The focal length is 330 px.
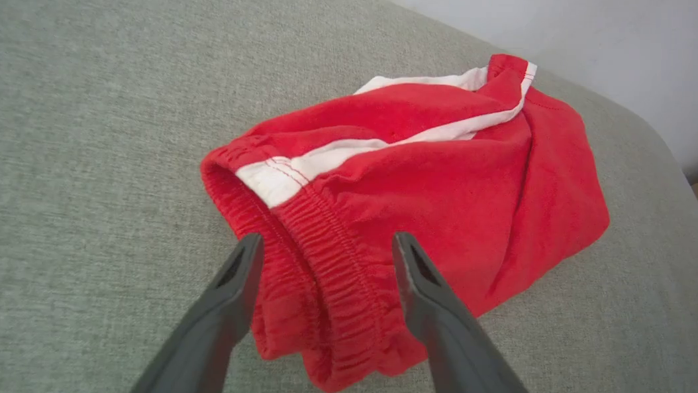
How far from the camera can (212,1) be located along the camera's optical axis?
207mm

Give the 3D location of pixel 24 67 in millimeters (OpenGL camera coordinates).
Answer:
(-149, 59, -139)

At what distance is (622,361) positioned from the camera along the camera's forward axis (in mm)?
223

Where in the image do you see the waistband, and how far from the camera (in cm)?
[343, 281], 11.7 cm

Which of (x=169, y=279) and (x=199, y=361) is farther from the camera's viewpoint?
(x=169, y=279)

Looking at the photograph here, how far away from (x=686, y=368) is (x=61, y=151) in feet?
1.45

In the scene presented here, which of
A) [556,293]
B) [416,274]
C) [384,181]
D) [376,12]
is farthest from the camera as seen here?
[376,12]

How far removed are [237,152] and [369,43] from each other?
0.17 m

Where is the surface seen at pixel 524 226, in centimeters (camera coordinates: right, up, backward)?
(10.3, -1.8, -19.5)

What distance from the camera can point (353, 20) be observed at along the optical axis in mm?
269

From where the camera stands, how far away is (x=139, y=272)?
125mm

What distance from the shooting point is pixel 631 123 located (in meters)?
0.45

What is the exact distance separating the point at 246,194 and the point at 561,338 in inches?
8.18

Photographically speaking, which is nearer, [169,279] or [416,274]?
[416,274]

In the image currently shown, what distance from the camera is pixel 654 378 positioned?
0.770 ft

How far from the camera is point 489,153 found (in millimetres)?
198

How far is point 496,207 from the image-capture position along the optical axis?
19.5 cm

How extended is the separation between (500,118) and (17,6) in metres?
0.29
